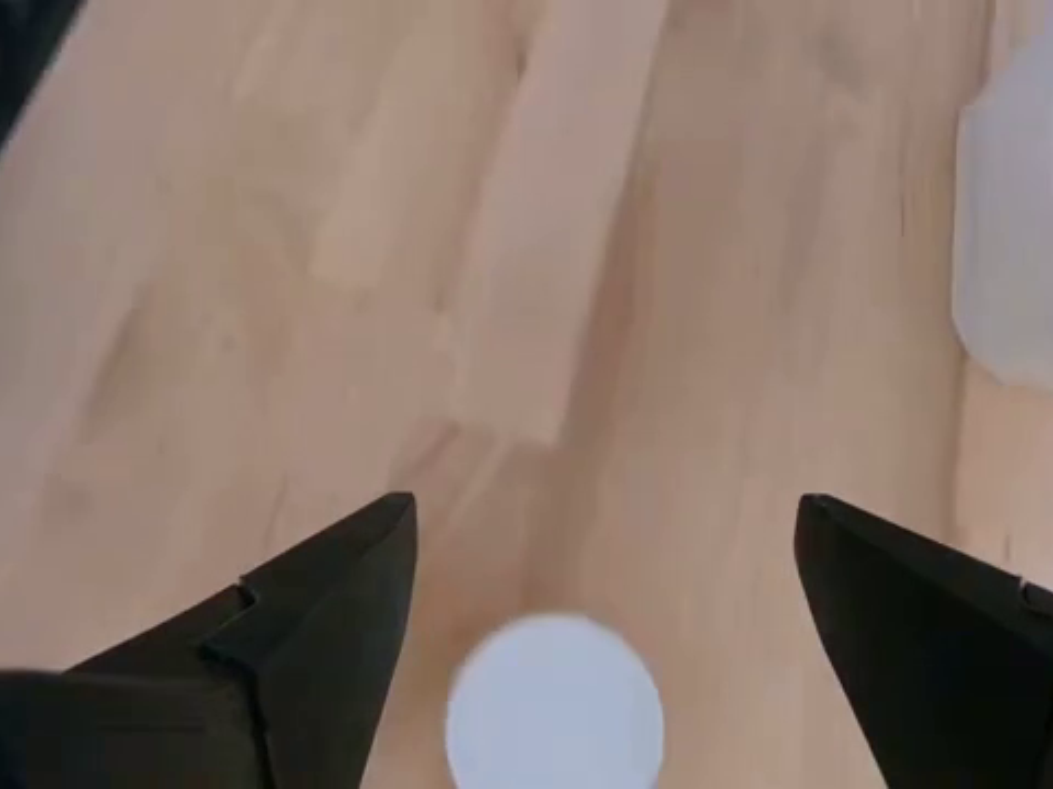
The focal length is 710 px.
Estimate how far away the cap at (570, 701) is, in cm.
13.5
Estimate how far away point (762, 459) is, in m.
0.233
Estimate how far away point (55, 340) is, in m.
0.207
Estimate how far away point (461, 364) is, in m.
0.225
